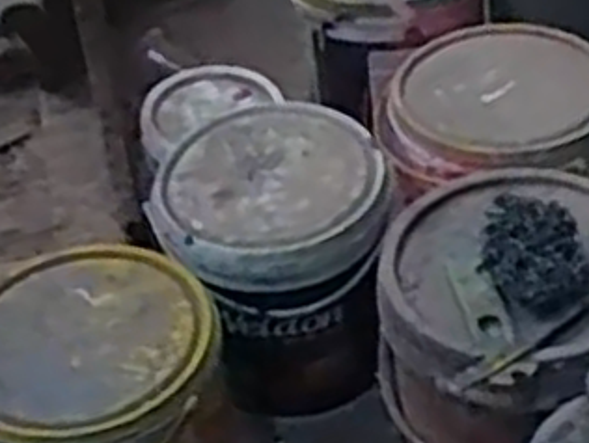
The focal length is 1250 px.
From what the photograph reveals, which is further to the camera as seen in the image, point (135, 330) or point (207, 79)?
point (207, 79)

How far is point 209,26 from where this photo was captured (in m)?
1.558

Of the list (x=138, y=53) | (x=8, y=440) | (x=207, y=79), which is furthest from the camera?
(x=138, y=53)

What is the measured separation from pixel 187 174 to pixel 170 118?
21.5cm

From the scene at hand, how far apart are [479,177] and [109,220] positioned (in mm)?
366

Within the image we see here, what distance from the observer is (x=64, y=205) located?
46.11 inches

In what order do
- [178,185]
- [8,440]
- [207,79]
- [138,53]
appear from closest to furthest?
[8,440] → [178,185] → [207,79] → [138,53]

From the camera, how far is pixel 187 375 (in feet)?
2.600

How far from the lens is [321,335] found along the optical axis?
3.141 ft

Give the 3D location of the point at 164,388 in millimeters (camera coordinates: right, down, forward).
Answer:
(-81, 105, 785)

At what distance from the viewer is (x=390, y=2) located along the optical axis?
3.553 ft

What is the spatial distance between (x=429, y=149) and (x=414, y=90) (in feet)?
0.240

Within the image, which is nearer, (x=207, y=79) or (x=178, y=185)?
(x=178, y=185)

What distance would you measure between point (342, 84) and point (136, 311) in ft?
1.450

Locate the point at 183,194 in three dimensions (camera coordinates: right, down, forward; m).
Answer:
(-0.083, -0.020, 0.938)

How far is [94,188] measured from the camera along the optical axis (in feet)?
3.805

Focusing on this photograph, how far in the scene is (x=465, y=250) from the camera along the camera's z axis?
844 mm

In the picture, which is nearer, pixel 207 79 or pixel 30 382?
pixel 30 382

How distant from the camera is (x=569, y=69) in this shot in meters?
0.997

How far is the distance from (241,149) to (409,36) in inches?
8.74

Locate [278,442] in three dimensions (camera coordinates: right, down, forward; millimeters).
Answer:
(-13, 179, 1008)

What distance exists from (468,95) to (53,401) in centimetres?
42.3

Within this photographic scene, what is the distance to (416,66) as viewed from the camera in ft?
3.422
